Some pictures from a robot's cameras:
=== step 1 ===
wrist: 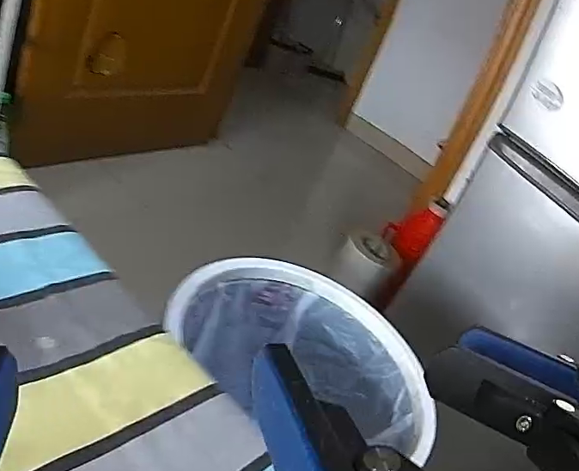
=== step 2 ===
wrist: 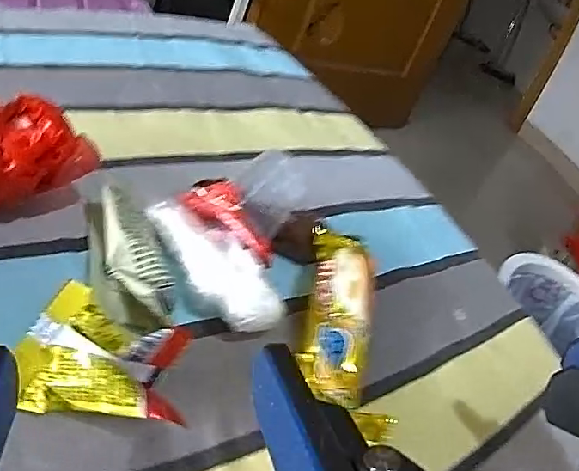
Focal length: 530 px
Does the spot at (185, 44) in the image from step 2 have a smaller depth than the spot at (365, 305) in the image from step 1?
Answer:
Yes.
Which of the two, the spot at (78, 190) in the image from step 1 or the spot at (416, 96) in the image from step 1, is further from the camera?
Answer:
The spot at (416, 96) in the image from step 1.
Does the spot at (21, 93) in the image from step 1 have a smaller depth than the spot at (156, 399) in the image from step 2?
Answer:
No.
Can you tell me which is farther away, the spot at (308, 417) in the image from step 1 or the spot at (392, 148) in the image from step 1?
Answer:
The spot at (392, 148) in the image from step 1.
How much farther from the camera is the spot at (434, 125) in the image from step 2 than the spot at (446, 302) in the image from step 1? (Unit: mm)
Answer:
1153 millimetres.
